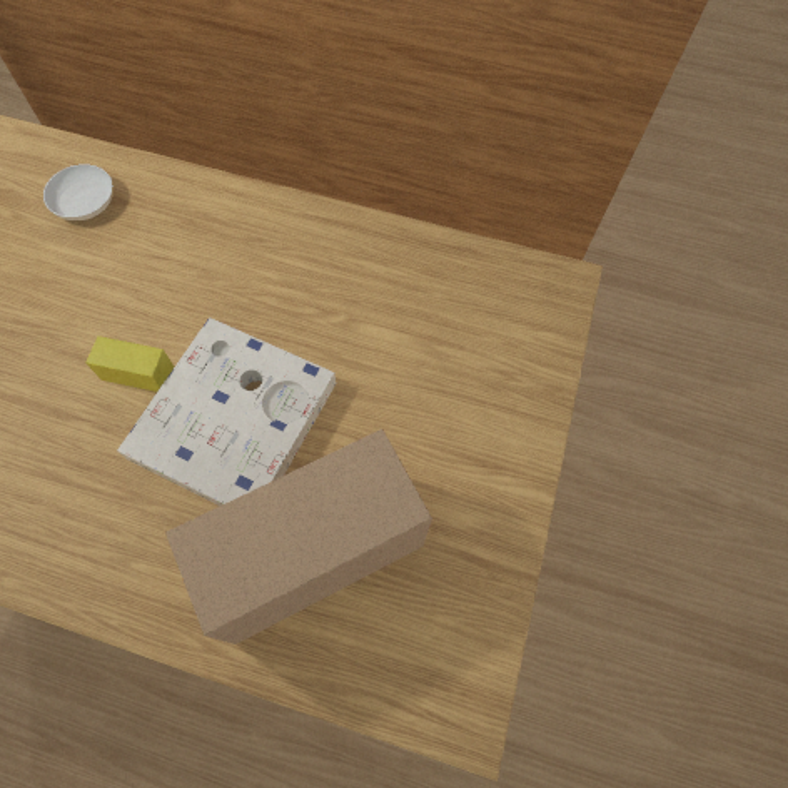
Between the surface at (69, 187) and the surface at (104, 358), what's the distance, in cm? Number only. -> 28
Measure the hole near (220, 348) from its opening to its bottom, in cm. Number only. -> 1
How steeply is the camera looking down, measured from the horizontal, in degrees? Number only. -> 65
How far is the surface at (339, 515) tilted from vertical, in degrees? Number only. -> 90
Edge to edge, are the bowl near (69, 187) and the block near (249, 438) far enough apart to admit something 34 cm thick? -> No
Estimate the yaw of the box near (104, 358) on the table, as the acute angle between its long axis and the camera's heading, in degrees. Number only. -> 81
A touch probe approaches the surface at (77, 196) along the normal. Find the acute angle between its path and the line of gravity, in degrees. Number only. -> 0
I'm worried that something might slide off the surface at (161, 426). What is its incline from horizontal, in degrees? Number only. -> 0
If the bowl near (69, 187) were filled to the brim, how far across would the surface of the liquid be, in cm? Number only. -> 8
